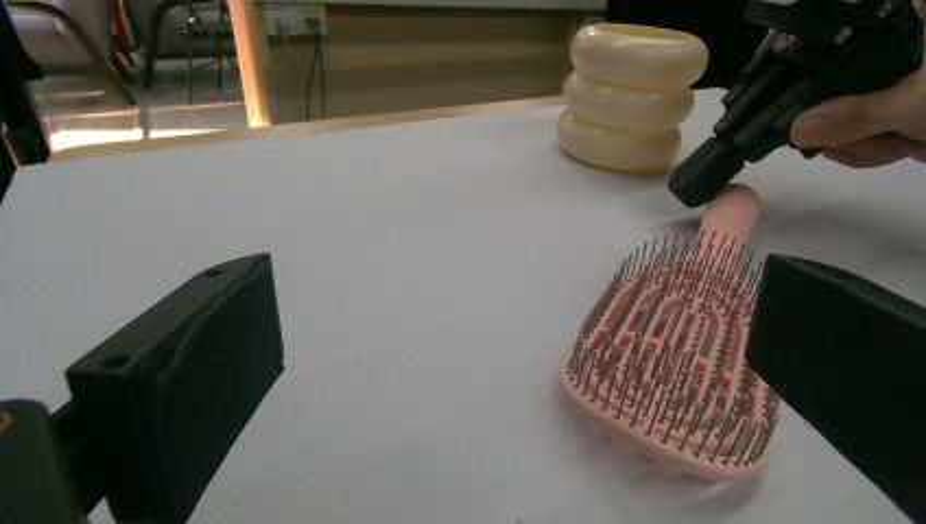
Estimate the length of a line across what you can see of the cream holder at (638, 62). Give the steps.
True size: about 9.9 cm
Opposite edges: (564, 85), (691, 108)
Apparent size = sqrt((691 - 564)^2 + (108 - 85)^2) = 129 px
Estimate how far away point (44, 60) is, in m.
2.463
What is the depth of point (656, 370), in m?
0.182
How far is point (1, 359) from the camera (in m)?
0.188
